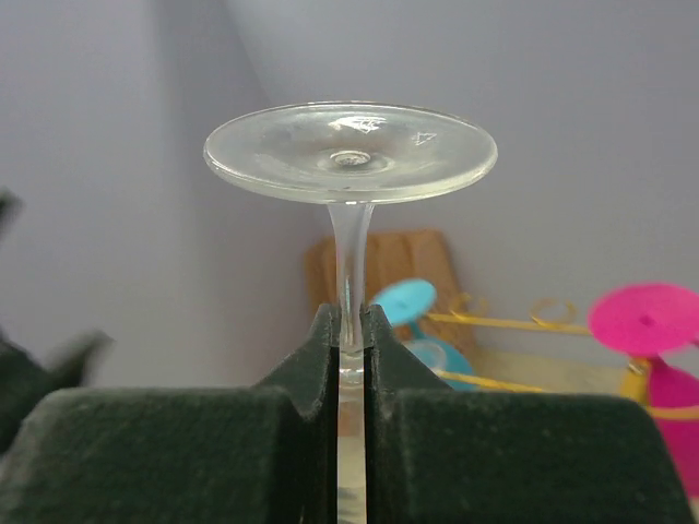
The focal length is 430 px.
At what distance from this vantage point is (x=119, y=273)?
0.728 metres

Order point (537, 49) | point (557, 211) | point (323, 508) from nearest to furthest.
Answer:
1. point (323, 508)
2. point (537, 49)
3. point (557, 211)

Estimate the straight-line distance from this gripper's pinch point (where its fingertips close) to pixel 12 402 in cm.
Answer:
20.4

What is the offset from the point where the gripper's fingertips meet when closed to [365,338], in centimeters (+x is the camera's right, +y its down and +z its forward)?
(0.3, 0.2, -4.1)

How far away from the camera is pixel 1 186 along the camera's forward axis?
0.619 m

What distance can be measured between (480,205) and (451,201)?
5.4 cm

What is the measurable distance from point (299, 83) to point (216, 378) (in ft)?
1.996

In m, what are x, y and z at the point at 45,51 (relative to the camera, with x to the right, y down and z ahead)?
(-0.480, -0.333, 0.652)

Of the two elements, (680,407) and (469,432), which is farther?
(680,407)

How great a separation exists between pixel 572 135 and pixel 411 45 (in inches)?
10.90

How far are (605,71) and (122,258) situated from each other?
76.9cm

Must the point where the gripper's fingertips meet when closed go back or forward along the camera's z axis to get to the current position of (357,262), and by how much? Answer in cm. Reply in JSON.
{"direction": "back", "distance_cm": 3.3}

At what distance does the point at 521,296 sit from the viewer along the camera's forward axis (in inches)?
30.04

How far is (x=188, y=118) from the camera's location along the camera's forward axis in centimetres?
80.8

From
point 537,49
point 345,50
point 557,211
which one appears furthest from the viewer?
point 345,50

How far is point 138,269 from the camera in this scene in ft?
2.457

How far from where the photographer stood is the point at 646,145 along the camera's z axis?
20.69 inches

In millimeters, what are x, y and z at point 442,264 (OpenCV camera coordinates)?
(164, -6, 817)

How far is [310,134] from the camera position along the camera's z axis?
0.119m

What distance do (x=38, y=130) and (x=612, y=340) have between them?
79.7 centimetres

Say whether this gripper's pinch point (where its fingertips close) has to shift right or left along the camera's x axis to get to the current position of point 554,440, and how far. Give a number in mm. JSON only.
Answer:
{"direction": "right", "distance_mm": 16}

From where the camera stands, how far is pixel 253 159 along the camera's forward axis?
0.105 metres

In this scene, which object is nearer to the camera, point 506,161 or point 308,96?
point 506,161

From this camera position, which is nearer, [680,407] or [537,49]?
[680,407]

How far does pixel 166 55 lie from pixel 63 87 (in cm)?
19.0

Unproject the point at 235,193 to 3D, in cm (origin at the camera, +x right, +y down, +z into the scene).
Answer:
(-24.9, -15.2, 87.7)

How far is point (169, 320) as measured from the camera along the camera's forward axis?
78.8 cm
